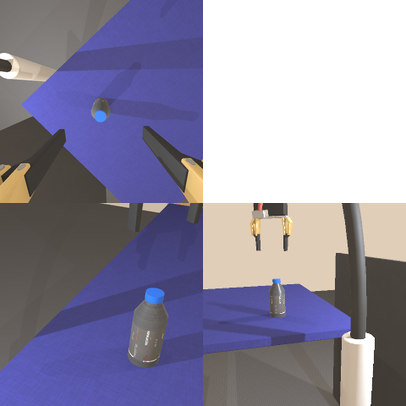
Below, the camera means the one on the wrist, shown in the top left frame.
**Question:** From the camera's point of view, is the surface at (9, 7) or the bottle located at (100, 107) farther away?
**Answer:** The surface at (9, 7)

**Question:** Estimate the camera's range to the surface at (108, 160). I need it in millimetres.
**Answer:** Roughly 407 millimetres

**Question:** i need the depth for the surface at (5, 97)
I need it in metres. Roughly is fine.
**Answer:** Roughly 1.25 metres

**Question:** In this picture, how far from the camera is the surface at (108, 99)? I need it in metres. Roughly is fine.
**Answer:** Roughly 0.36 metres

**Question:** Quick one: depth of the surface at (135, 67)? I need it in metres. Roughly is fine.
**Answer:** Roughly 0.33 metres

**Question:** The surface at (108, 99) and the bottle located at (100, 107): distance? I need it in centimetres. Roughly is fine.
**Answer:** Roughly 12 centimetres

